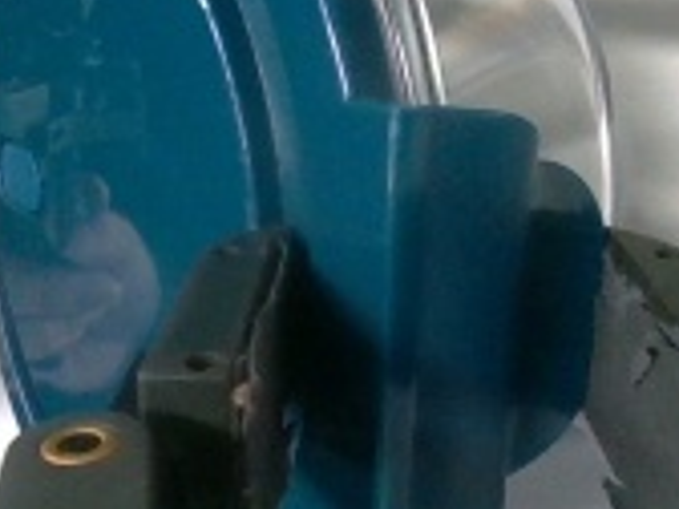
- What's the z-distance of the surface at (454, 426) from the camera?
- Roughly 3.6 in.
- Camera-to-surface at (220, 6) range?
- Depth: 4.2 in.
- Tell me the distance between the camera and the surface at (652, 167).
- Close to 7.0 in.
- If you measured from the camera, would the surface at (159, 385) or the surface at (321, 232) be closer?
- The surface at (159, 385) is in front.
- The surface at (446, 155) — depth?
- 3.4 in from the camera.
- Looking at this photo, what's the depth of the surface at (402, 288)?
- Around 3.4 in.
